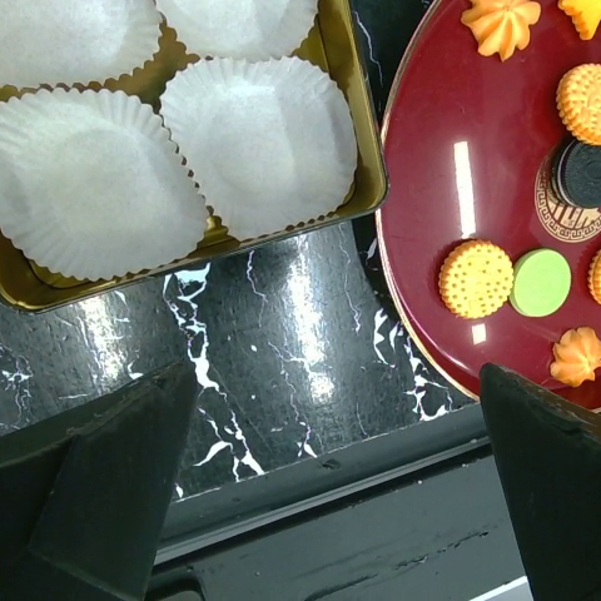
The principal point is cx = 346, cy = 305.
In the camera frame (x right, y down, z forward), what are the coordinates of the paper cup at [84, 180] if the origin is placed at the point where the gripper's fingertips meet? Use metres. [-0.121, -0.078, 0.079]
